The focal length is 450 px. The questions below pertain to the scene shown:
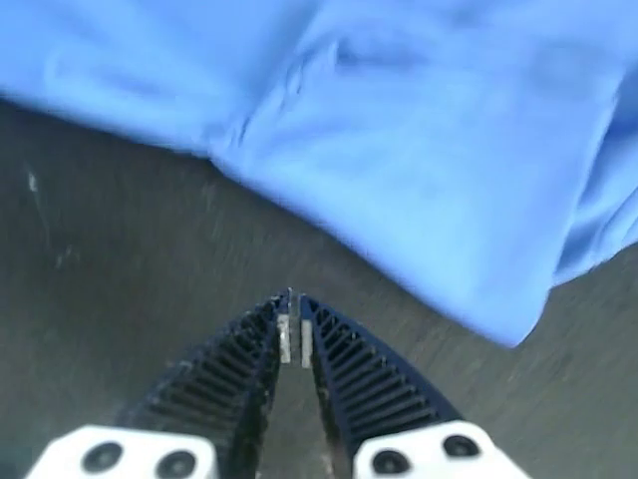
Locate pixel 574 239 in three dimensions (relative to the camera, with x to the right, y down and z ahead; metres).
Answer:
(0.116, 0.004, 0.203)

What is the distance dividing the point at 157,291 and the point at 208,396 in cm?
14.0

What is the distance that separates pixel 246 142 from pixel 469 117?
0.090 metres

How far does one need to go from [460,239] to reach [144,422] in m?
0.153

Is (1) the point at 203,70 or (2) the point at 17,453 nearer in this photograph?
(1) the point at 203,70

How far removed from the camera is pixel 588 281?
0.705 feet

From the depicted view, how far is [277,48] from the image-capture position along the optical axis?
17.5 centimetres

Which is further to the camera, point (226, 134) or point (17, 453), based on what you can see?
point (17, 453)

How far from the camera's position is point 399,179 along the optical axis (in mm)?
190

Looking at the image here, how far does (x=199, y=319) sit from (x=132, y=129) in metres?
0.096

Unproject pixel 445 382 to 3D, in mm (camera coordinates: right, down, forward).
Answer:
(69, 79, 238)

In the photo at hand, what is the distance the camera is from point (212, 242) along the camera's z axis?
0.684 feet

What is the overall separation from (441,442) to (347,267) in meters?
0.137

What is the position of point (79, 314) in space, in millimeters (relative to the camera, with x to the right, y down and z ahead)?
(-116, 41, 225)

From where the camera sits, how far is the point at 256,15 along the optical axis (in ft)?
0.558

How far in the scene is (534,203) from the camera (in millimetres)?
194

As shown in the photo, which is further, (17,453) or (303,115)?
(17,453)

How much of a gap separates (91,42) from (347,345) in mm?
147

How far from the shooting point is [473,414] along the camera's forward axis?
0.809 ft

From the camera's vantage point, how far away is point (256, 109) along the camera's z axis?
0.182m

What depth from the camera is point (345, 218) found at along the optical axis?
0.634 feet
